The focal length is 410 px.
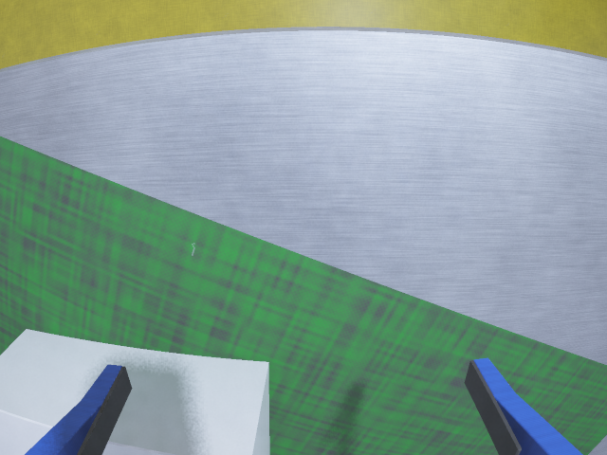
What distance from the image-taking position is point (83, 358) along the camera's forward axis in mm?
198

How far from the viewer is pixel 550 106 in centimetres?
16.0

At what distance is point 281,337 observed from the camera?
0.679 ft

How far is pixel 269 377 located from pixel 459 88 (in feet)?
0.579

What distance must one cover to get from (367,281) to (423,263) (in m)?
0.028

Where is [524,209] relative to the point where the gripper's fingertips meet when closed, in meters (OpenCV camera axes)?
(0.109, -0.054, 0.063)

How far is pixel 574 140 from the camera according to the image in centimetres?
16.5

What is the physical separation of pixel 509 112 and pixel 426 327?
114 millimetres

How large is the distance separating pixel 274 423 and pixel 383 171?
16.3cm

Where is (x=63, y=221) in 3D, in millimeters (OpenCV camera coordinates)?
(-126, -3, 189)

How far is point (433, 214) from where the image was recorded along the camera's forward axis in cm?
18.1

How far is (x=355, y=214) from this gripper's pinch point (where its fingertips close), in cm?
8.9

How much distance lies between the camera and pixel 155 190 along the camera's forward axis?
0.595 feet

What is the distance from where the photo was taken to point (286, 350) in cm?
21.0

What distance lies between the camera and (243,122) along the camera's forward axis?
17.0cm

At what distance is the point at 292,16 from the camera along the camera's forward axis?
87.2 cm

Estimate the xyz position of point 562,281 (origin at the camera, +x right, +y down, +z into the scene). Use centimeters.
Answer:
(14.1, 2.9, 19.1)

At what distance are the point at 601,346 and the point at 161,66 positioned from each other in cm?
29.6

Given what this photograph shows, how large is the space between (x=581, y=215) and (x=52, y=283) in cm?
29.1

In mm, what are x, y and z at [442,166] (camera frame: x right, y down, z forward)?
(62, -27, 173)
